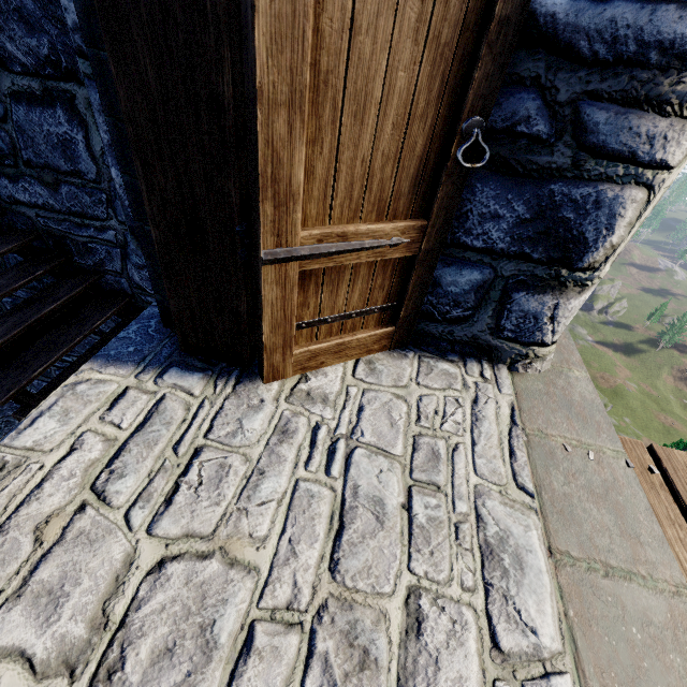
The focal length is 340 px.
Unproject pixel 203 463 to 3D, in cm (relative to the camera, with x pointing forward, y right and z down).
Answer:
(129, -52, 45)

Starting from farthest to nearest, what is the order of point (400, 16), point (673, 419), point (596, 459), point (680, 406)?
point (680, 406), point (673, 419), point (596, 459), point (400, 16)

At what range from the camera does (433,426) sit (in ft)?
5.05

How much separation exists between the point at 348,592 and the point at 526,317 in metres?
1.40

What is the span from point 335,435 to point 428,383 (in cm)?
58

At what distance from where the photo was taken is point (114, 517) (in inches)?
43.9

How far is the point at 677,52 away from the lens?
1022 millimetres

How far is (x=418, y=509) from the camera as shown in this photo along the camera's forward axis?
1.25 meters

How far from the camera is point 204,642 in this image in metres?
0.92

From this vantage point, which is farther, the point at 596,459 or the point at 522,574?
the point at 596,459

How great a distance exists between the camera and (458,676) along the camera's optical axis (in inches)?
36.7

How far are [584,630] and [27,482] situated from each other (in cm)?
187

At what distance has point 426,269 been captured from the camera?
1571 millimetres

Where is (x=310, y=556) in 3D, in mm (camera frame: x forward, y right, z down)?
(1102, -105, 683)

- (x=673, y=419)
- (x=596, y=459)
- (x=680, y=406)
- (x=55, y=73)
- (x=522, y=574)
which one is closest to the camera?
(x=522, y=574)

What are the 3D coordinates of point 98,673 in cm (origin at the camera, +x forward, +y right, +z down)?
(86, -61, 82)

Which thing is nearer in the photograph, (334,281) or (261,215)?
(261,215)

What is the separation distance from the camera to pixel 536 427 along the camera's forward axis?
165cm

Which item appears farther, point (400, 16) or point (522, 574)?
point (522, 574)

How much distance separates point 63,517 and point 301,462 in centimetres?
77

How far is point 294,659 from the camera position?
36.1 inches

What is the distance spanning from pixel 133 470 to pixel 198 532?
1.13 feet

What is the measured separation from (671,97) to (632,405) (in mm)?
72159
